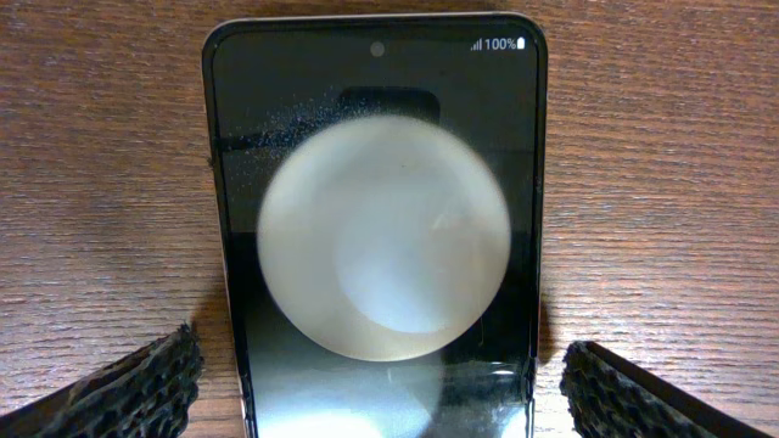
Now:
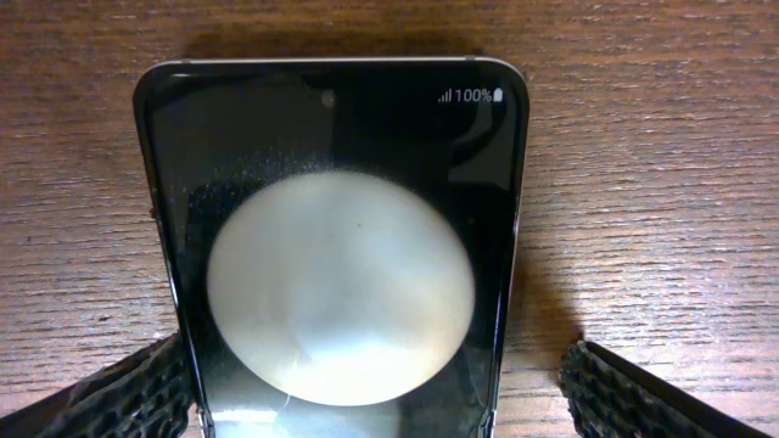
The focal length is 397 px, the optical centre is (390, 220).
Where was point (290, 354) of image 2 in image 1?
moved
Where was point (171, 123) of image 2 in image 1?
moved
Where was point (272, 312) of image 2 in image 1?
moved
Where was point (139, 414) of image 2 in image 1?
on the gripper
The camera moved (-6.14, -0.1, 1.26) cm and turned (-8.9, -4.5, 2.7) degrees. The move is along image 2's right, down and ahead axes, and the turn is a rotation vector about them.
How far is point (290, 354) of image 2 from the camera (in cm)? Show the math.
Same point in image 1: it moved, so can't triangulate
Depth ≈ 8.2 cm
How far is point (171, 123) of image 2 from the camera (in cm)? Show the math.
Same point in image 1: it moved, so can't triangulate
Depth ≈ 7.3 cm
